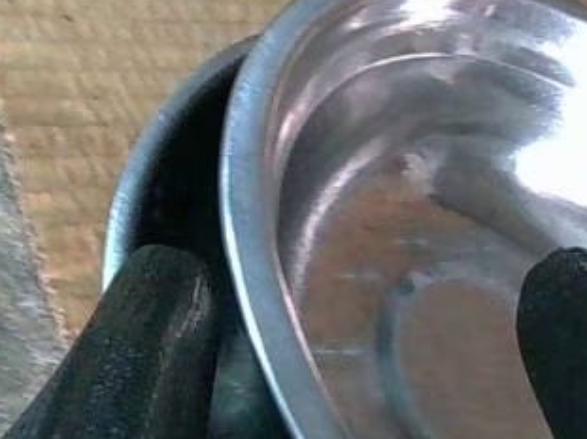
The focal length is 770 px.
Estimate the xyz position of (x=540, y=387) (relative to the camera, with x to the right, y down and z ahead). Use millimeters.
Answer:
(31, 21, 96)

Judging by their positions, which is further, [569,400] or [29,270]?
[29,270]

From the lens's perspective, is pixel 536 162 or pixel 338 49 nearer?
pixel 338 49

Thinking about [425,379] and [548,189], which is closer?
[425,379]

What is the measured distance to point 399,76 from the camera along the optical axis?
168 mm

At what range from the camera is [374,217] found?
0.572ft

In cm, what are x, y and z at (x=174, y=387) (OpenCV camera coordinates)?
(-1.1, 1.6, 7.5)

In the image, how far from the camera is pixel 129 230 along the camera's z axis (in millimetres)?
123

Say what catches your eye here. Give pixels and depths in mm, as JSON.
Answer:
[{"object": "shiny top plate", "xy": [555, 198], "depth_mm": 192}]

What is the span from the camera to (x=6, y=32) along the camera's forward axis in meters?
0.17

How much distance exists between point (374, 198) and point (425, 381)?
42 mm

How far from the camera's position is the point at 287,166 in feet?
0.48

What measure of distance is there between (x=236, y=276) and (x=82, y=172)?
69mm

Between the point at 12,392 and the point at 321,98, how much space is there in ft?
0.26

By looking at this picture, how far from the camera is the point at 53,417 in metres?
0.07

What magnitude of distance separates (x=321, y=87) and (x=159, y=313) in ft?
0.27

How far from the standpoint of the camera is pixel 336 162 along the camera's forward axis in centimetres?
16.6

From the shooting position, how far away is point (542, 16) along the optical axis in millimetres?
173
